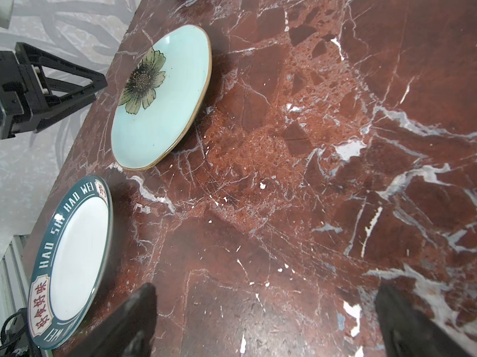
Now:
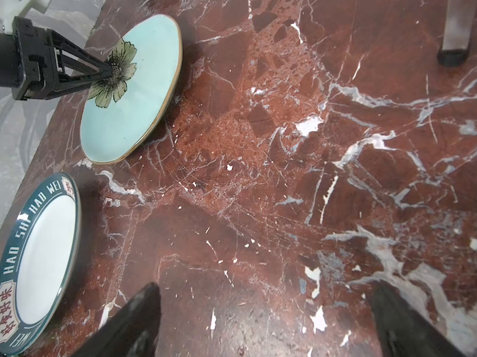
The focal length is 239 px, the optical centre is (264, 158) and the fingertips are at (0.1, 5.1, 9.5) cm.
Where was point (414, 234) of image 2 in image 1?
[472, 282]
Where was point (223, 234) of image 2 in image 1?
[255, 255]
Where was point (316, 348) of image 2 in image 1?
out of view
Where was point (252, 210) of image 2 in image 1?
[286, 233]
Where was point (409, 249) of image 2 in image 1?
[465, 298]
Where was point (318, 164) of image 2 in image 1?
[360, 192]
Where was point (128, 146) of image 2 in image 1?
[156, 154]
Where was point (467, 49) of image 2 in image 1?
out of view
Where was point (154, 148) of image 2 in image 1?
[185, 158]
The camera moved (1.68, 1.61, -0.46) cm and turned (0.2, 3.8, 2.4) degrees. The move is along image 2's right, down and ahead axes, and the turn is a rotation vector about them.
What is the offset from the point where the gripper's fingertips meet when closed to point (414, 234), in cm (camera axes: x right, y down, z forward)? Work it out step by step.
Same point in image 1: (472, 282)
Lens distortion: small
Without the rotation = (472, 282) rotated by (-0.2, -3.8, -2.4) degrees = (451, 268)
Shift in x = 451 − 414 = 37 px
Pixels from centre = 451 − 264 = 187 px
Depth = (focal length × move right − pixels from centre × move ahead) / shift = (239 × 1.68 − 187 × (-0.46)) / 37 = (401.52 − (-86.02)) / 37 = 487.54 / 37 = 13.2 cm
Right of the camera ≈ 8.3 cm
Down from the camera ≈ 3.9 cm
Offset = (right, down, depth) − fingertips = (8.3, 3.9, 13.2) − (0.1, 5.1, 9.5) = (8.2, -1.2, 3.7) cm
Is that point where the fingertips would close? no
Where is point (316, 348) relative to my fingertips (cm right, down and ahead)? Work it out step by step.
Same point in image 1: out of view, so can't triangulate
Depth ≈ 14.3 cm
Right of the camera ≈ 3.1 cm
Down from the camera ≈ 10.7 cm
Offset = (right, down, depth) − fingertips = (3.1, 10.7, 14.3) − (0.1, 5.1, 9.5) = (3.0, 5.6, 4.8) cm
Is that point where the fingertips would close? no
